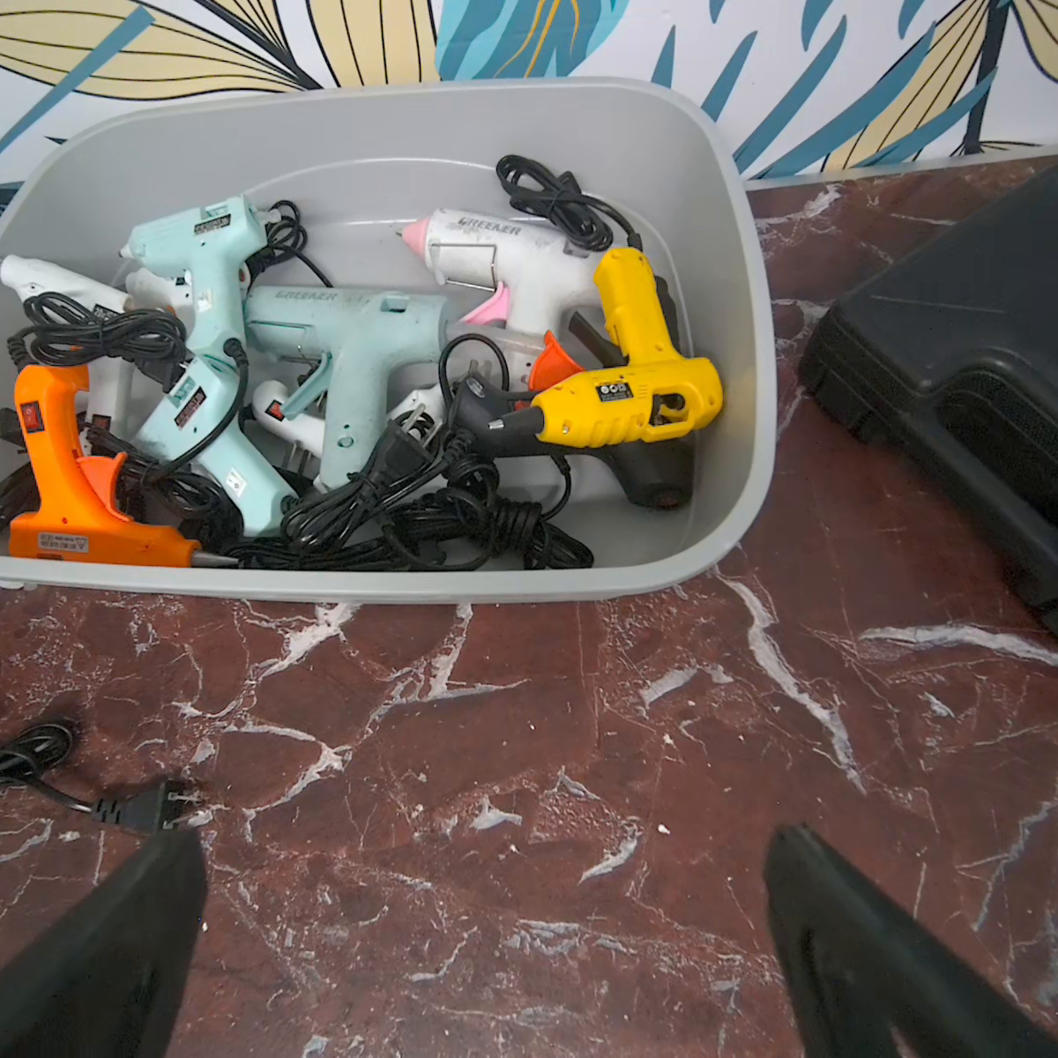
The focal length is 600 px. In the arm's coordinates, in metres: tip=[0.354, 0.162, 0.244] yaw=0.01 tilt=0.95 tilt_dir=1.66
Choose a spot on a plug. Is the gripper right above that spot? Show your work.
Plug: pixel (149, 808)
Going straight down, the gripper lands at: (527, 858)
Gap right in the picture ≈ -0.195 m
Gap up in the picture ≈ 0.019 m
Picture right, in the arm's axes = (cos(yaw), sin(yaw)) = (cos(0.01), sin(0.01)) = (1.000, 0.010)
Picture up, in the arm's axes = (-sin(yaw), cos(yaw)) = (-0.010, 1.000)
Move = gap right * picture right + gap up * picture up = -0.195 * (1.000, 0.010) + 0.019 * (-0.010, 1.000) = (-0.195, 0.017) m
Goal = tip + move = (0.354, 0.162) + (-0.195, 0.017) = (0.159, 0.179) m
Length of the move = sqrt((-0.195)^2 + 0.017^2) = 0.196 m
Lined up (within 0.02 m)? 0.196 >= 0.02, so no
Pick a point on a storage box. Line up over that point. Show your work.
Storage box: pixel (382, 127)
Going straight down, the gripper lands at: (527, 858)
Gap right in the picture ≈ -0.088 m
Gap up in the picture ≈ 0.421 m
Picture right, in the arm's axes = (cos(yaw), sin(yaw)) = (cos(0.01), sin(0.01)) = (1.000, 0.010)
Picture up, in the arm's axes = (-sin(yaw), cos(yaw)) = (-0.010, 1.000)
Move = gap right * picture right + gap up * picture up = -0.088 * (1.000, 0.010) + 0.421 * (-0.010, 1.000) = (-0.092, 0.420) m
Goal = tip + move = (0.354, 0.162) + (-0.092, 0.420) = (0.262, 0.582) m
Length of the move = sqrt((-0.092)^2 + 0.420^2) = 0.430 m
Lined up already (within 0.02 m)? 0.430 >= 0.02, so no
